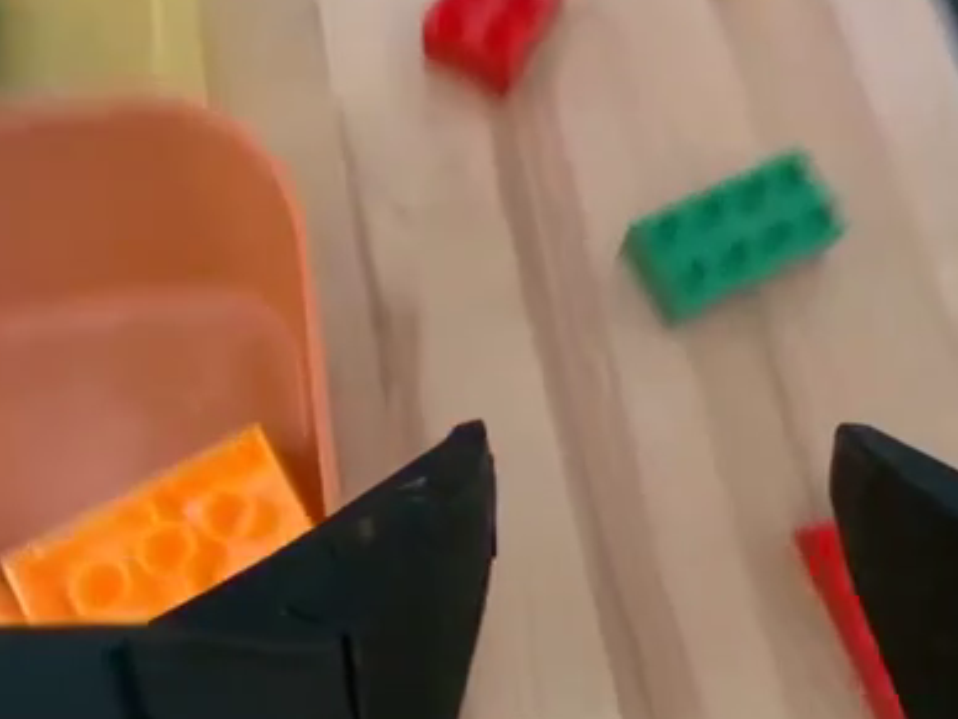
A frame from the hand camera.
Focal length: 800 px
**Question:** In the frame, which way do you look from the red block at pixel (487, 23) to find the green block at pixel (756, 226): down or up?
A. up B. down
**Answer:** B

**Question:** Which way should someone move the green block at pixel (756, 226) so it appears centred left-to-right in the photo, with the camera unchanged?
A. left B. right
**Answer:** A

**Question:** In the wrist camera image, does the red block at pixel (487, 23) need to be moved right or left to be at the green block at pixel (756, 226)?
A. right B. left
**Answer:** A

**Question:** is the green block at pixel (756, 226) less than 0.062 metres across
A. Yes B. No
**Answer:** A

